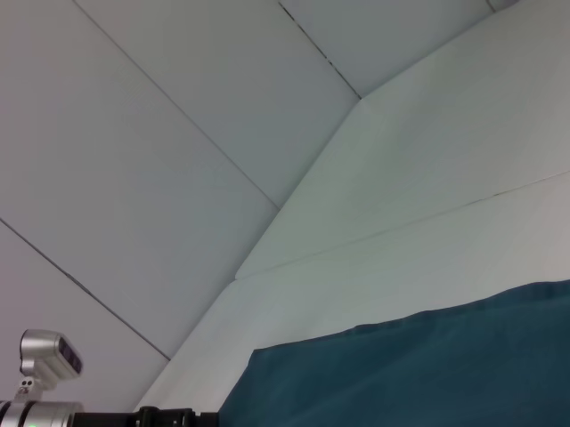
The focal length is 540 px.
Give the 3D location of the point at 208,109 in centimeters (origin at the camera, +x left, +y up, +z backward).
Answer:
(16.8, 22.0, -112.0)

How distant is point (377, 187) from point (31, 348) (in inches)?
20.13

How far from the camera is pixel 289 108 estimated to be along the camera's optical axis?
122.8 cm

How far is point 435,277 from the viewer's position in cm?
51.7

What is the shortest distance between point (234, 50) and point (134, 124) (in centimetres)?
29.5

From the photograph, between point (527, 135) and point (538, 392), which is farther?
point (527, 135)

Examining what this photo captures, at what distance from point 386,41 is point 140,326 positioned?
780 millimetres

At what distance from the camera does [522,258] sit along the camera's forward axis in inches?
17.47

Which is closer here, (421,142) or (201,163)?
(421,142)

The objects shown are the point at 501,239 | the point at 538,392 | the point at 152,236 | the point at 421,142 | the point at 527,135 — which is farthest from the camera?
the point at 152,236

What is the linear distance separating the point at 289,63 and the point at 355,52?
155 mm

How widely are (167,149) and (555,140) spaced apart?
0.720 m

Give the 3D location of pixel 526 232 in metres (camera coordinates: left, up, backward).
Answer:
(-0.203, -0.014, -0.466)

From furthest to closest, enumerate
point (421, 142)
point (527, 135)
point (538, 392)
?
point (421, 142) → point (527, 135) → point (538, 392)

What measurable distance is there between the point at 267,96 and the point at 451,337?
2.881 feet

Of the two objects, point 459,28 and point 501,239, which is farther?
point 459,28

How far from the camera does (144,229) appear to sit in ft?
3.288

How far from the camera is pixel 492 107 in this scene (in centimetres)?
72.2

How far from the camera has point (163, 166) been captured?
104.5 centimetres

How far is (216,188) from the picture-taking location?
3.590 feet

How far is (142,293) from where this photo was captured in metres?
0.976

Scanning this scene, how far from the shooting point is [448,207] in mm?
603

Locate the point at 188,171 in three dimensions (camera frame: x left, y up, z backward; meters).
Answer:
(0.201, 0.089, -1.070)
